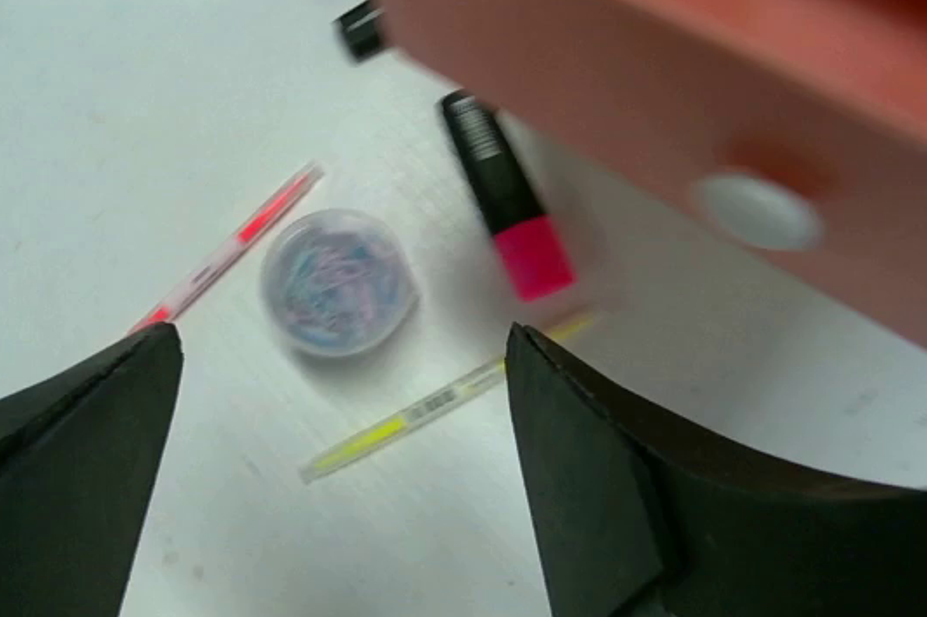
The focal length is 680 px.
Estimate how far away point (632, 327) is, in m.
0.30
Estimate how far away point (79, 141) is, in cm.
36.3
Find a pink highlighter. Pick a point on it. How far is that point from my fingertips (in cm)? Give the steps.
Where the fingertips would meet: pixel (341, 341), depth ~ 14.9 cm
Pink highlighter: pixel (519, 225), depth ~ 30.2 cm
Forward = object depth - fingertip depth = 30.2 - 14.9 = 15.3 cm
Right of the fingertips ~ 7.2 cm
Down from the fingertips ~ -3.5 cm
Straight-line distance = sqrt(forward**2 + right**2 + down**2) = sqrt(15.3**2 + 7.2**2 + (-3.5)**2) = 17.3 cm
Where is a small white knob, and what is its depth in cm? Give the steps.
Pixel: (762, 212)
Opposite edges: (699, 182), (816, 241)
Span in the image = sqrt((816 - 699)**2 + (241 - 182)**2) = 131 px
Physical span ~ 2.3 cm
Depth = focal length * physical span / span in the image = 680 * 2.3 / 131 = 11.9 cm
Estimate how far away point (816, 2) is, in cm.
16.7
